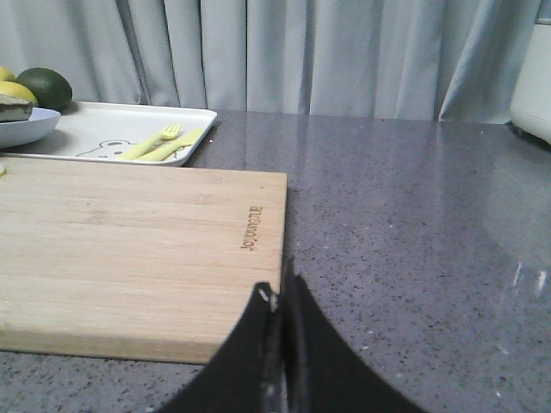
Less than 0.5 m between the lens and the white appliance at (x=534, y=77)? Return a boolean.
false
camera to the tray at (x=104, y=129) distance pls
The tray at (x=104, y=129) sits about 0.575 m away.
the depth at point (x=123, y=336)?
It's roughly 0.210 m from the lens.
What's the range from the camera to point (x=96, y=181)?
I'd estimate 0.382 m.
Please estimate how far point (x=540, y=374) lies from the tray at (x=104, y=129).
I get 0.541 m.
nearer the camera? point (x=460, y=315) or point (x=506, y=378)
It's point (x=506, y=378).
i need the depth for point (x=540, y=374)
The camera is 0.217 m from point (x=540, y=374).
